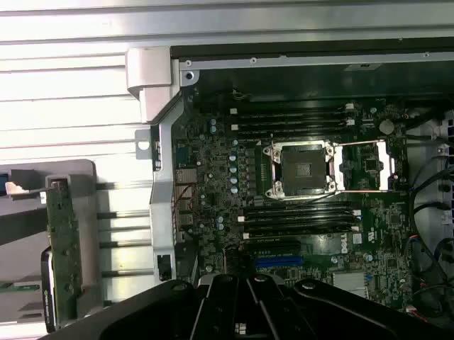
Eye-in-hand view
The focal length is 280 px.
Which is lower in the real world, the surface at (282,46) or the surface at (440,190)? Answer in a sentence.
Of the surface at (282,46) and the surface at (440,190), the surface at (440,190) is lower.
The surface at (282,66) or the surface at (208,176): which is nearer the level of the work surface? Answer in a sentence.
The one that's lower is the surface at (208,176).
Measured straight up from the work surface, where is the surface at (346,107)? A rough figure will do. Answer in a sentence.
The surface at (346,107) is 25mm above the work surface.
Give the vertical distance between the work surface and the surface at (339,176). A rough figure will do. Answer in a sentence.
Measured up from the work surface, the surface at (339,176) is at 21mm.
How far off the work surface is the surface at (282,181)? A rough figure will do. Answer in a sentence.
The surface at (282,181) is 16mm above the work surface.
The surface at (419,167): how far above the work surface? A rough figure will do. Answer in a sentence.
Measured up from the work surface, the surface at (419,167) is at 0mm.
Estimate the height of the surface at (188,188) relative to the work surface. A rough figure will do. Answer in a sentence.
The surface at (188,188) is 43mm above the work surface.
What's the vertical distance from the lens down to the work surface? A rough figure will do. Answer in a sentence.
The camera is 375mm above the work surface.
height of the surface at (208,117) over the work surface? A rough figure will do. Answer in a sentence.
Relative to the work surface, the height of the surface at (208,117) is 15mm.
